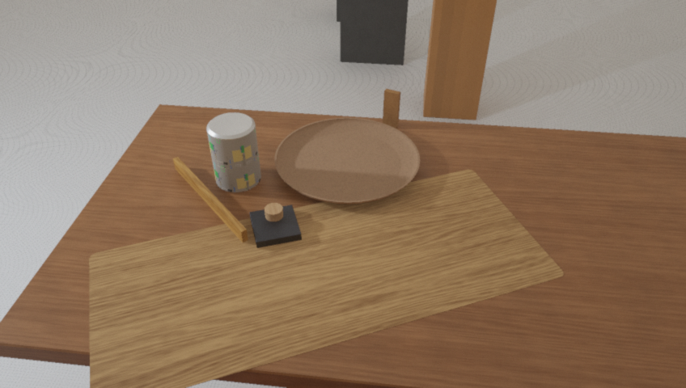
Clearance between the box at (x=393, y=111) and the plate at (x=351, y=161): 0.02 m
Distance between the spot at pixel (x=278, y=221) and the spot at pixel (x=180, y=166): 0.21 m
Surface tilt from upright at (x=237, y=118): 90°
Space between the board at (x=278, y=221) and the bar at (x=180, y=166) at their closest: 0.01 m
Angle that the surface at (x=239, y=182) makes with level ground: 90°
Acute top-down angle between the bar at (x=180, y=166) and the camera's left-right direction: 52°
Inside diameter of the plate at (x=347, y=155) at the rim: 0.24 m
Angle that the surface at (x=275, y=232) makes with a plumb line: 90°
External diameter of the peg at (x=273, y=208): 0.03 m
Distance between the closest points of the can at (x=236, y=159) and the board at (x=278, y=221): 0.06 m
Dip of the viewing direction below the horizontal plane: 39°
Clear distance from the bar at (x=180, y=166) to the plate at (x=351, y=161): 0.11 m
